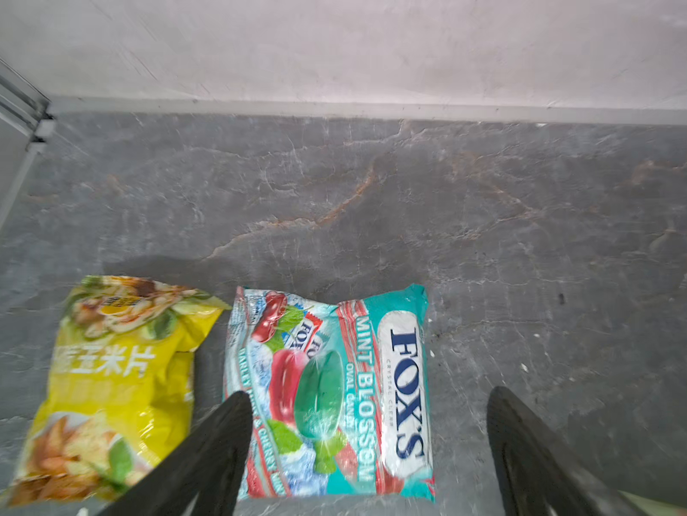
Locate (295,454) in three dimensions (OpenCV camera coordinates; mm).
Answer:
(-29, 116, 190)

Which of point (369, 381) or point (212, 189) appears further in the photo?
point (212, 189)

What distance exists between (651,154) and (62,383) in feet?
1.661

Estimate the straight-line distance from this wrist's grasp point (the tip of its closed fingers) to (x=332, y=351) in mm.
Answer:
105

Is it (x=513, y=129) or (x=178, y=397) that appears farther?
(x=513, y=129)

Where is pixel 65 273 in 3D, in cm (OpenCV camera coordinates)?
(-24.5, 1.2, 28.1)

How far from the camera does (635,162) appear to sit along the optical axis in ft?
0.824

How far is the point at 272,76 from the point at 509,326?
12.75 inches

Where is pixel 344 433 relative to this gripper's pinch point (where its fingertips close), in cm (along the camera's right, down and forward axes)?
(-0.8, 5.7, 9.1)

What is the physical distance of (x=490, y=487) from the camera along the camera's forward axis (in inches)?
7.79

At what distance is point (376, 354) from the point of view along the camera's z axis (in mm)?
196

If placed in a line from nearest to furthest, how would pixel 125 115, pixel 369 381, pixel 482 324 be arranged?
pixel 369 381, pixel 482 324, pixel 125 115

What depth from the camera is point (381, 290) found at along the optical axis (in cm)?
24.4

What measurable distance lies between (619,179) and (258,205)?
1.128 feet

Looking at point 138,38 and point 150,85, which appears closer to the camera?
point 138,38

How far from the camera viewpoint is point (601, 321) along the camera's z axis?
0.217 meters

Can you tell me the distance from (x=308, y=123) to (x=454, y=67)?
6.14 inches

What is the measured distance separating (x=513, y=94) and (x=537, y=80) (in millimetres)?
24

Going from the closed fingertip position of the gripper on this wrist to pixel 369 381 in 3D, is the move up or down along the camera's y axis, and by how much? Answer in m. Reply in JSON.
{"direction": "down", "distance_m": 0.029}

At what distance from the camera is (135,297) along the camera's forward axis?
0.727 feet

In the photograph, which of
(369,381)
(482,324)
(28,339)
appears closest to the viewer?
(369,381)

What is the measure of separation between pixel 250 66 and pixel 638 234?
0.400 m

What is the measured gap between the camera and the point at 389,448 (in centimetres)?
18.7

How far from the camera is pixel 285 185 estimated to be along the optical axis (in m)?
0.283

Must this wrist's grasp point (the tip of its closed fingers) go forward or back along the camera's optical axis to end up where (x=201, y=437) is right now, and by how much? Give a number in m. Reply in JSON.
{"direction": "back", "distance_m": 0.018}

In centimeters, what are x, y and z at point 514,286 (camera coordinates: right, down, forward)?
(14.5, 2.2, 23.3)

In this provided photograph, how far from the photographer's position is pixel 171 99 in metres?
0.329
